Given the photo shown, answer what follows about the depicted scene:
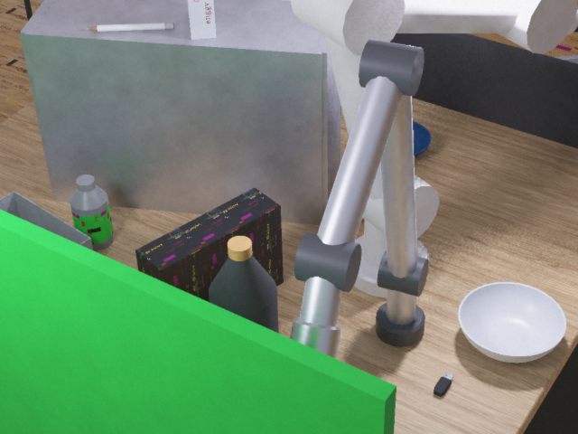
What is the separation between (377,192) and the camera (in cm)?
158.1

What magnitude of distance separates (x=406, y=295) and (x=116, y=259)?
51.5 cm

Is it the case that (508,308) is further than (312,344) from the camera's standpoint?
Yes

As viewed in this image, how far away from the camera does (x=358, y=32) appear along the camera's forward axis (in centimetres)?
133.6

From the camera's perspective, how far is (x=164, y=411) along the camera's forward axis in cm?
110.1

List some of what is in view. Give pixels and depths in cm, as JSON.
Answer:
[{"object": "bottle", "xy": [92, 212], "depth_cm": 174.3}, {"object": "bowl", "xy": [511, 321], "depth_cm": 163.2}]

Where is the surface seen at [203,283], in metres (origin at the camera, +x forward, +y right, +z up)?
(1.586, -0.127, -0.099)

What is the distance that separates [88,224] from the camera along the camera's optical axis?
5.763 feet

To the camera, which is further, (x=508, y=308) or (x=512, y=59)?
(x=512, y=59)

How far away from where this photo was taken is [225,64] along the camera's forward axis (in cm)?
166.5

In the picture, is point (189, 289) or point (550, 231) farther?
point (550, 231)

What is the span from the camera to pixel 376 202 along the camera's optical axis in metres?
1.59

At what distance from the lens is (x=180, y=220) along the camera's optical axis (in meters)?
1.85

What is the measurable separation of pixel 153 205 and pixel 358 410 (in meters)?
1.02

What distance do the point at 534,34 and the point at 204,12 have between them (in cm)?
50.0

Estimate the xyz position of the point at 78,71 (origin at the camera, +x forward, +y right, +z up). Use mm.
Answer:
(1722, -342, 235)

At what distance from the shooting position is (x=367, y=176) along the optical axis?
47.23 inches

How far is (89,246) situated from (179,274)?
253mm
